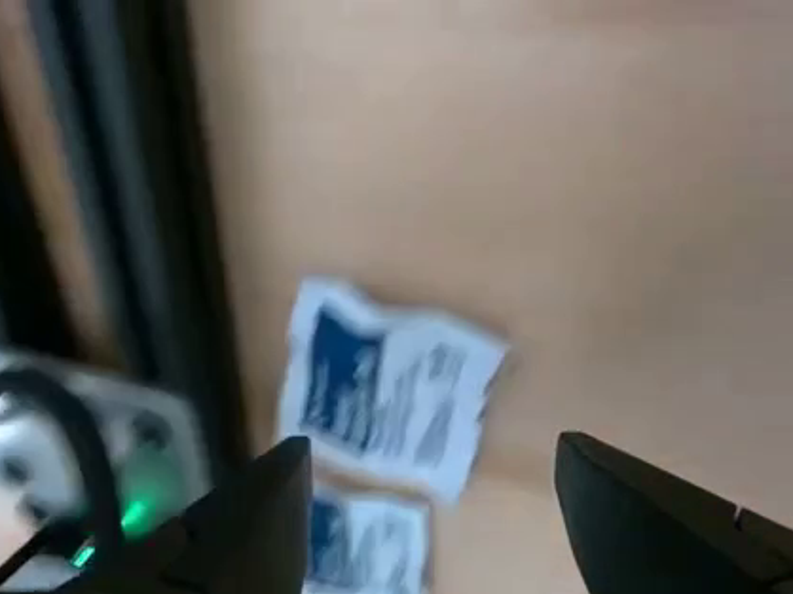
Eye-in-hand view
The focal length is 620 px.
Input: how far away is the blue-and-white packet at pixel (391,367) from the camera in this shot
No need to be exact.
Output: The blue-and-white packet at pixel (391,367) sits about 13 cm away.
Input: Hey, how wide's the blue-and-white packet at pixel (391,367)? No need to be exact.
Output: 4 cm wide.
